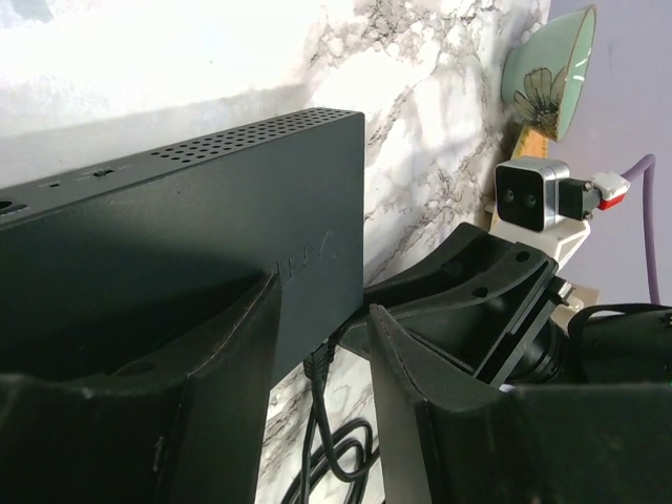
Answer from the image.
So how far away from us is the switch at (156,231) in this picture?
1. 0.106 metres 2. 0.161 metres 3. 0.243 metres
1
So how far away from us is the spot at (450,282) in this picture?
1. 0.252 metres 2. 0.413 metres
1
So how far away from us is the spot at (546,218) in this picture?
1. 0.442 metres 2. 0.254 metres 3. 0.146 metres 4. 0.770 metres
2
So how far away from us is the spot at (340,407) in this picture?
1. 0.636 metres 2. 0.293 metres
2
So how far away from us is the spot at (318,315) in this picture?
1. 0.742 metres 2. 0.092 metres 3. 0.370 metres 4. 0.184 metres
4
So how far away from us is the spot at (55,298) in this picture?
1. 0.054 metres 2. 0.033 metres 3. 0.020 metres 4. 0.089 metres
4
